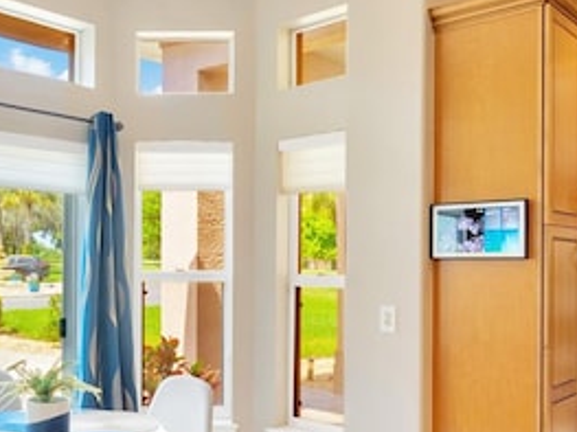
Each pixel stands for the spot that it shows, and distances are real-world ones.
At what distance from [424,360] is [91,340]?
5.43 ft

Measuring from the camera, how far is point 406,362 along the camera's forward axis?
3372 mm

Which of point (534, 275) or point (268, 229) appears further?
point (268, 229)

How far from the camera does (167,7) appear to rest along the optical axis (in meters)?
3.96

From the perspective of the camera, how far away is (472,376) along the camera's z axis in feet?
11.0

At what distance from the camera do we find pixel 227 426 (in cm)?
385

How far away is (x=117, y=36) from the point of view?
12.8 ft

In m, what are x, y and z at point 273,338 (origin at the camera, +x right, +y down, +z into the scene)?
(-0.10, 0.71, 3.88)

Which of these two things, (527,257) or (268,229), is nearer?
(527,257)

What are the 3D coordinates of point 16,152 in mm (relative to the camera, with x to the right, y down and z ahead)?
(-1391, -329, 3310)

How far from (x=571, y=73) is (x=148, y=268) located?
2355mm

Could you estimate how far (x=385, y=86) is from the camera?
356 centimetres

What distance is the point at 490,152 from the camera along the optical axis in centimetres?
336

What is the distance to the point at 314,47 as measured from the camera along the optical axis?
4050mm

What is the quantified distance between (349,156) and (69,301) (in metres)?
1.73

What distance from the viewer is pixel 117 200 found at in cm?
359

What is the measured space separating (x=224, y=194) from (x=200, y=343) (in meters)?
0.91

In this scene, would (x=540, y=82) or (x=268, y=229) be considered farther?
(x=268, y=229)

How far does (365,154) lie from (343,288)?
71 centimetres

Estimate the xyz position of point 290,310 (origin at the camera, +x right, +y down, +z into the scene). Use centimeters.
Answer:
(-1, 55, 399)

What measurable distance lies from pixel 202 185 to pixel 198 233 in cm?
30
